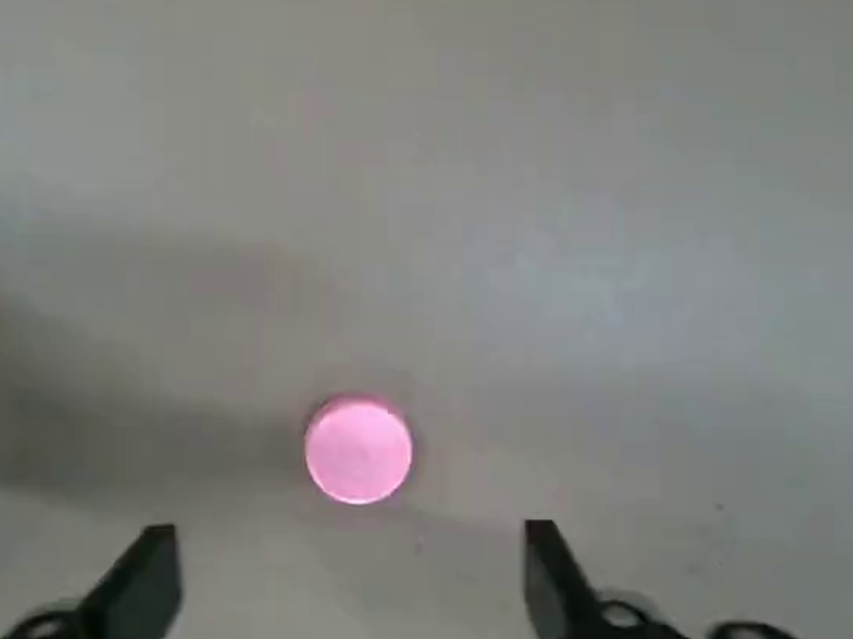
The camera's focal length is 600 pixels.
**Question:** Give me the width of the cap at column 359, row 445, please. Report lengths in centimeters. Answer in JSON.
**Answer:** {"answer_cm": 4.1}

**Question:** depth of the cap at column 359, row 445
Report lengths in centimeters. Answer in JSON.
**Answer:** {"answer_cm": 22.9}

